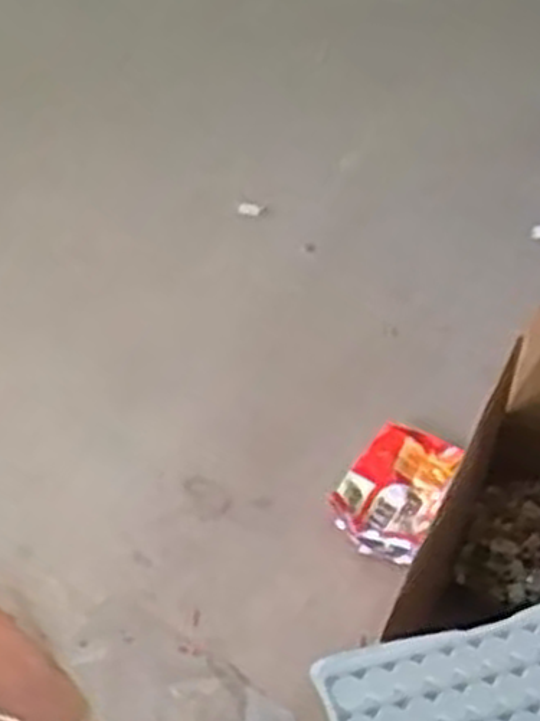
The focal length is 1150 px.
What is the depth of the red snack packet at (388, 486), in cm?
135.7
